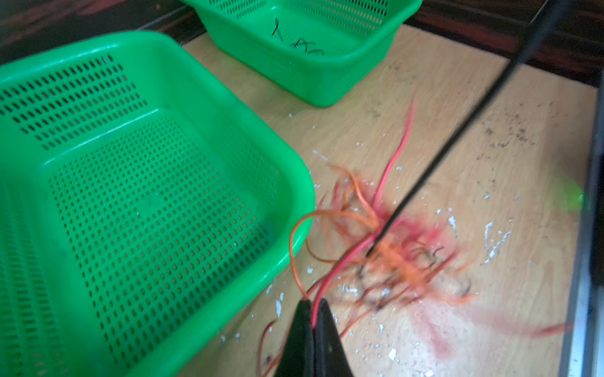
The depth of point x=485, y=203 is 26 cm.
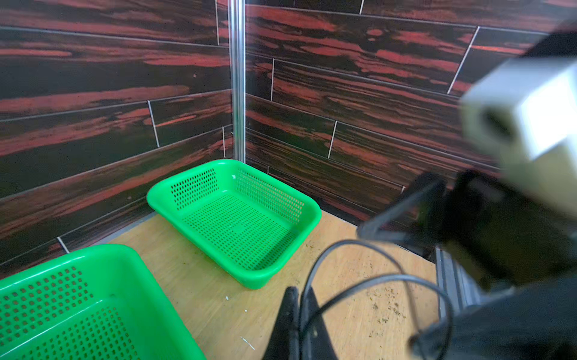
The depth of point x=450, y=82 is 42 cm.
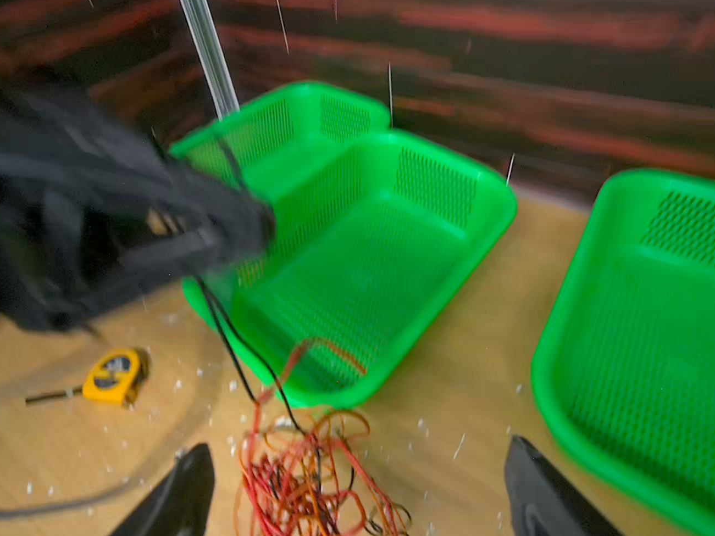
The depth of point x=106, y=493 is 37 cm.
